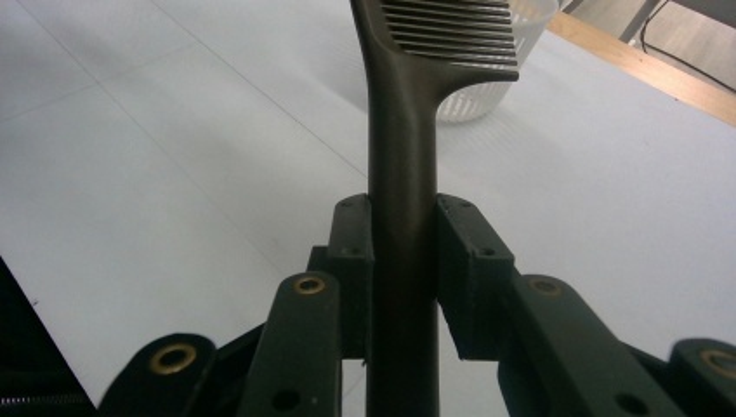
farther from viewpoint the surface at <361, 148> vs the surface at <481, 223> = surface at <361, 148>
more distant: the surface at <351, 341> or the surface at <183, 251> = surface at <183, 251>
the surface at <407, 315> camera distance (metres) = 0.089
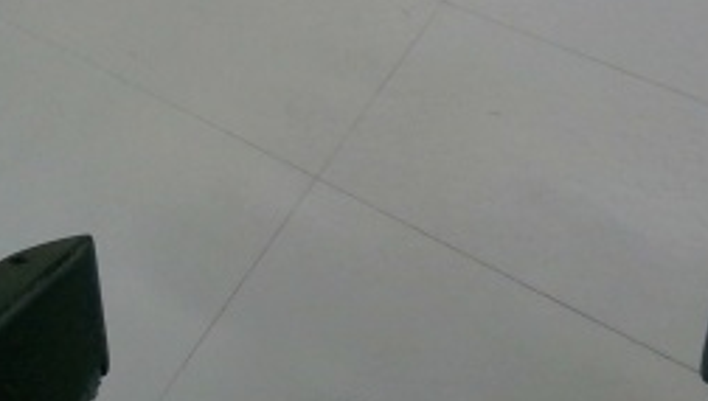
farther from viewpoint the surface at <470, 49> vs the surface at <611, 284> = surface at <470, 49>
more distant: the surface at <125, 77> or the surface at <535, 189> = surface at <125, 77>
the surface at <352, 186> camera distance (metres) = 0.210
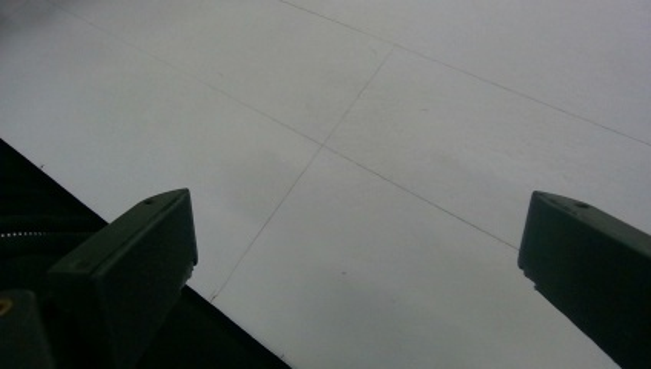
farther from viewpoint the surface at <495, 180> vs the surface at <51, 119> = surface at <51, 119>
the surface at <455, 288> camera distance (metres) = 0.167
